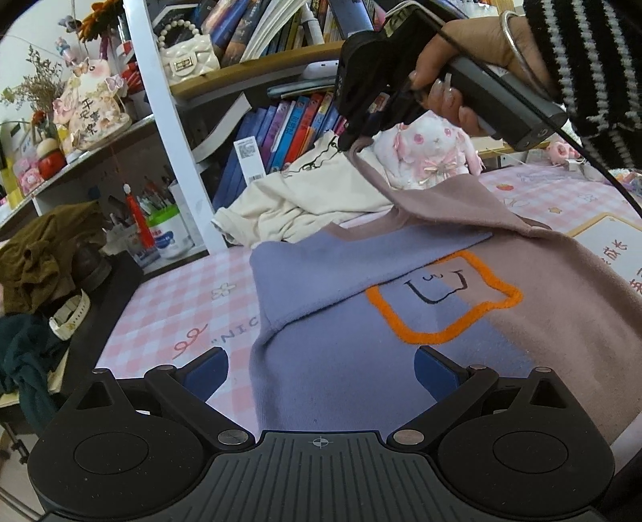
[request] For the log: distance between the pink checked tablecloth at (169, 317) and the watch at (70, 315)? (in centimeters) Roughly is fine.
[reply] 22 cm
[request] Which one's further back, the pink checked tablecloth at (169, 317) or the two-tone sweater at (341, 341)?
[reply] the pink checked tablecloth
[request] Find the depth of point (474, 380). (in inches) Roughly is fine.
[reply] Close to 3 in.
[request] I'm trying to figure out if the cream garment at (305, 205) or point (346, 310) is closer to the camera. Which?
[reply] It's point (346, 310).
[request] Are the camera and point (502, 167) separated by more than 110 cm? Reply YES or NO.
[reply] NO
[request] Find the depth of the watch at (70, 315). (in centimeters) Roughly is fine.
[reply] Maybe 38 cm.
